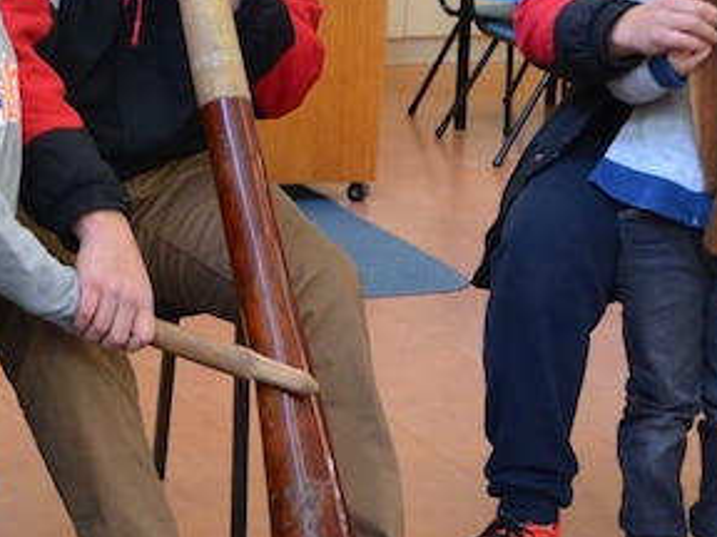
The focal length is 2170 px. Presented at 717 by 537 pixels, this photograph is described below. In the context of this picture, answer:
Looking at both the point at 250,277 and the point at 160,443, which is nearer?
the point at 250,277

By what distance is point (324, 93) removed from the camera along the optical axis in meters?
5.19

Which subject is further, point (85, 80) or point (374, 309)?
point (374, 309)

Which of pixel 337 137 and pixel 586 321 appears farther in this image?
pixel 337 137

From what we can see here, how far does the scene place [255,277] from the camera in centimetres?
247

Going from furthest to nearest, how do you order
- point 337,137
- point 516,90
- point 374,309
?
point 516,90
point 337,137
point 374,309

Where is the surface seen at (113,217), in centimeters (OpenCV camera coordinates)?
(-28, -6, 247)

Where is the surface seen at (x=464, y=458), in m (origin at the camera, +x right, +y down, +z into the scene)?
(0.17, 0.31, 3.58)

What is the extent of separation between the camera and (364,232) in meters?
4.99

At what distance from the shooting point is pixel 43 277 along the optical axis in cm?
236

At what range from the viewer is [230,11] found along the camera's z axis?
2.61 m

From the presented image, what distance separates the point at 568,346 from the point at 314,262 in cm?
43

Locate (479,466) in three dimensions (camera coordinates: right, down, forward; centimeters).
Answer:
(19, 32, 356)

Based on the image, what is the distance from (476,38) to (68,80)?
4.93 meters

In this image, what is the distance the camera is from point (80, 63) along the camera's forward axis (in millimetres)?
2697

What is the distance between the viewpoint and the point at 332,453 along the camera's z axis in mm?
2413

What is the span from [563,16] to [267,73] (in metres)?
0.41

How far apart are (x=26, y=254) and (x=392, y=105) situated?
4280 mm

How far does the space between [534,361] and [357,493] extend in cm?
41

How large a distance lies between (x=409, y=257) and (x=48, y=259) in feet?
8.11

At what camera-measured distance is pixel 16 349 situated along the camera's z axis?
8.40ft

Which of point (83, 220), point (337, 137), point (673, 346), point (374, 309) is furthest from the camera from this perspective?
point (337, 137)

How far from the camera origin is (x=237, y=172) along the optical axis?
98.1 inches
